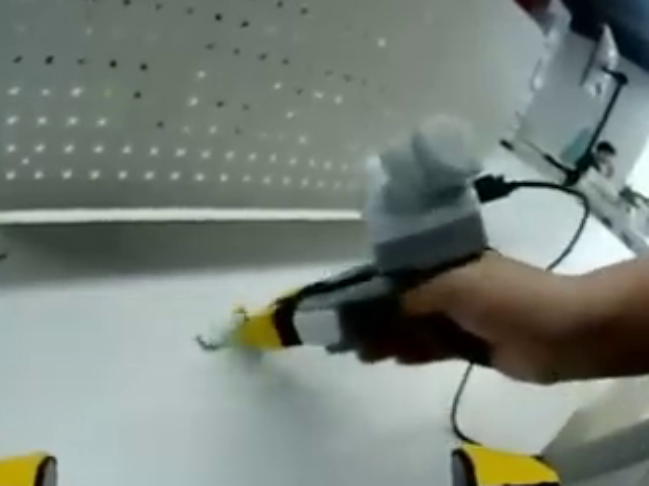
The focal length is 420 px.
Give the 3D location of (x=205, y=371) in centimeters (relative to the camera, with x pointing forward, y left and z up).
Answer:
(27.9, 8.2, -9.1)

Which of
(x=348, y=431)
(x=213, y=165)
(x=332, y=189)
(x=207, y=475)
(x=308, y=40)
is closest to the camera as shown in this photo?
(x=207, y=475)

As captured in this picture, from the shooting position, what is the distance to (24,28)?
216 millimetres

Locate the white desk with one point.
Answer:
(205,449)

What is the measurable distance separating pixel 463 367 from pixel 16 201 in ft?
1.496

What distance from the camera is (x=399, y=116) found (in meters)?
0.495

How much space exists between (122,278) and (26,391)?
0.131m

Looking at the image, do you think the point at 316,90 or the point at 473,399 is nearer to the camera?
the point at 473,399

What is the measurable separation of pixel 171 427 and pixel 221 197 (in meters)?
0.253

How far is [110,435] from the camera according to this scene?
0.208 metres

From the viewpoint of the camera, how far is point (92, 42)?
0.256 m

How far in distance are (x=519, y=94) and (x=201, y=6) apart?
531 mm

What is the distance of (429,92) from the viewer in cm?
49.5

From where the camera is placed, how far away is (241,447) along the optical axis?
24.3 cm

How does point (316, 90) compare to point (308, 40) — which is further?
point (316, 90)

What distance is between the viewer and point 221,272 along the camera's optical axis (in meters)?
0.371

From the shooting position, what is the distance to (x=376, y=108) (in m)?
0.465

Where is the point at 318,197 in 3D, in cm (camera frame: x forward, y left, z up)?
(50.8, 0.7, 5.5)
